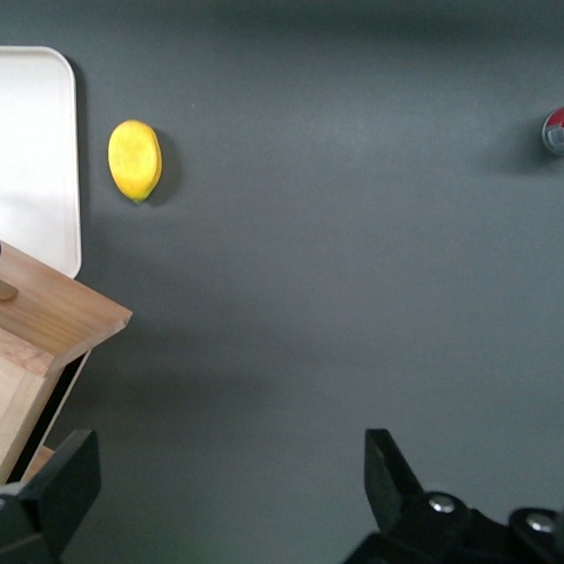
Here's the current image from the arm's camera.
How wide is the yellow lemon at (134, 143), so I know how far to open the claw, in centimetres? A rough figure will do. Just the number.
6
The yellow lemon at (134, 143): how long, in centimetres? A rough figure will do. Just the number.
9
Distance of the yellow lemon at (134, 143) from the lens, in centimetres? A rough figure will do. Just the number.
48
